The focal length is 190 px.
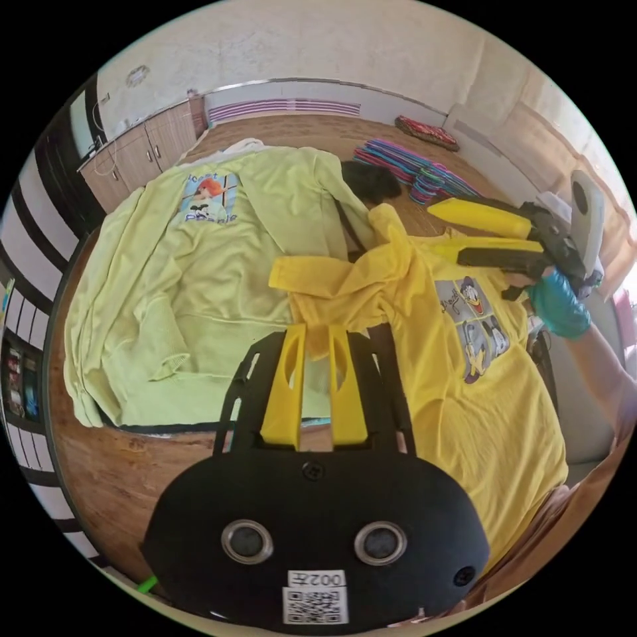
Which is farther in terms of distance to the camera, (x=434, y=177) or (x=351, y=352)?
(x=434, y=177)

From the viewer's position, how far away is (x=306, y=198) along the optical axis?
31.7 centimetres

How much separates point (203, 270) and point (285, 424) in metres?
0.263

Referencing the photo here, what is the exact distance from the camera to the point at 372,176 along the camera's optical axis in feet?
1.244

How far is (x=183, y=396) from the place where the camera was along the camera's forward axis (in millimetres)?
192

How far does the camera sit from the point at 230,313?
0.728ft

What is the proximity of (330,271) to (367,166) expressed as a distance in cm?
41.8

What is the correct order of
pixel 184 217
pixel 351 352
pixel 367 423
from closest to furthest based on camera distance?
1. pixel 367 423
2. pixel 351 352
3. pixel 184 217

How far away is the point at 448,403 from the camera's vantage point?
242 mm

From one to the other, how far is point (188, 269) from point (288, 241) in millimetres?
159

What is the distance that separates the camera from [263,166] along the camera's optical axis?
34.4 cm

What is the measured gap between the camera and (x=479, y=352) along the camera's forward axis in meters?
0.266

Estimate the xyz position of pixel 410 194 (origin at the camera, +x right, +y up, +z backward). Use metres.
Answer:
(0.280, 0.404, -0.471)

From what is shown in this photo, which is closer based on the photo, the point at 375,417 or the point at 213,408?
the point at 375,417

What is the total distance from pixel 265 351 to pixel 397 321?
0.199m

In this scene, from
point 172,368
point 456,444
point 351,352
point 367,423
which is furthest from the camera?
point 456,444

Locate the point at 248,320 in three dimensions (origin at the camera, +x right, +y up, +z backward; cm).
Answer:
(-8.7, 0.3, -21.3)

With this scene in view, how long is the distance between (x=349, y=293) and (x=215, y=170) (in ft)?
1.592

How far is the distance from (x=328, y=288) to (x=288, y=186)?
262 mm

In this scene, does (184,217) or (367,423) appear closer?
(367,423)

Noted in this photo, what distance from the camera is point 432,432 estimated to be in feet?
0.712

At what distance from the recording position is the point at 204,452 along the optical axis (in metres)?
0.631

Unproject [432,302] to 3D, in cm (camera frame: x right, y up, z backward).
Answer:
(16.3, 3.0, -24.5)
